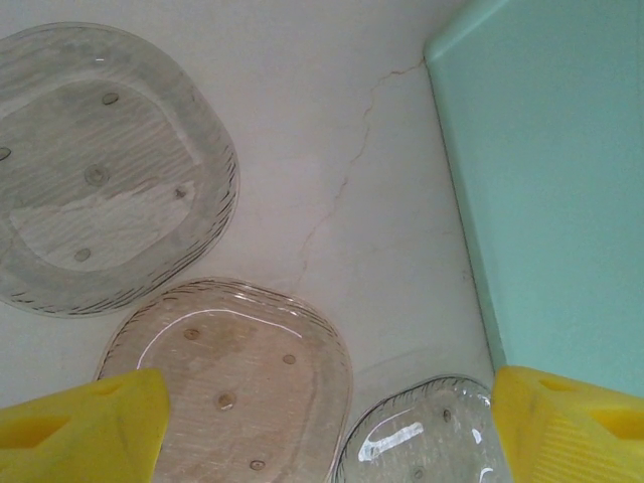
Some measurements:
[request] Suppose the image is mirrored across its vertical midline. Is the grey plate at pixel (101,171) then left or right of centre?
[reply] right
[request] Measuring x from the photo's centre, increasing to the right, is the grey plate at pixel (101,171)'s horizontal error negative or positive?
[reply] negative
